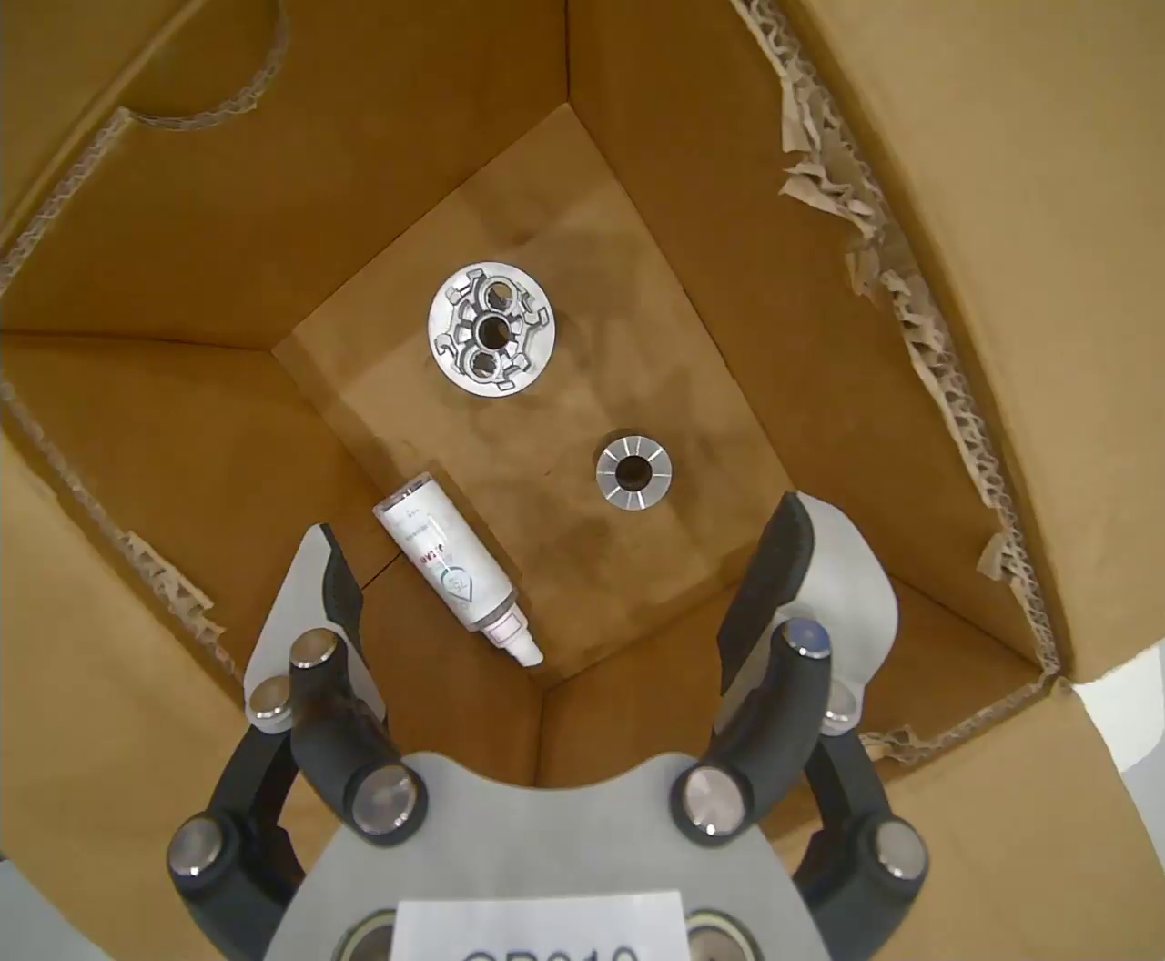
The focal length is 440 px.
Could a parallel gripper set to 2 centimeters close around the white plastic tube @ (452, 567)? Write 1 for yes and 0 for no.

0

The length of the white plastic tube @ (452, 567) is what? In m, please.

Approx. 0.138 meters.

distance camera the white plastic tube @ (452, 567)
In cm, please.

Approx. 25.6 centimeters.

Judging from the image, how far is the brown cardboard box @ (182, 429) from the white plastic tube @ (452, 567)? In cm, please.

Approx. 14.2 centimeters.

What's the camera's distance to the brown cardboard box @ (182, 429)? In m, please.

Approx. 0.178 meters.

